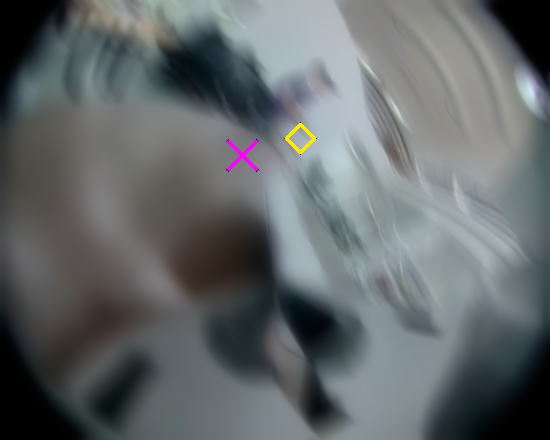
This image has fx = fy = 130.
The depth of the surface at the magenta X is 0.3m.
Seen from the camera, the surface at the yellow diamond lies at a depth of 2.2m.
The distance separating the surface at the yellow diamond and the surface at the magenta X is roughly 2.3m.
